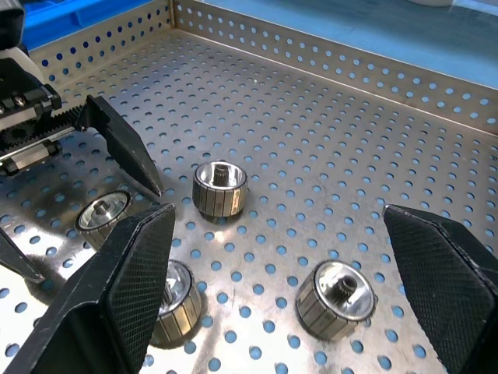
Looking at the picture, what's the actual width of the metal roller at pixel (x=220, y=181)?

around 34mm

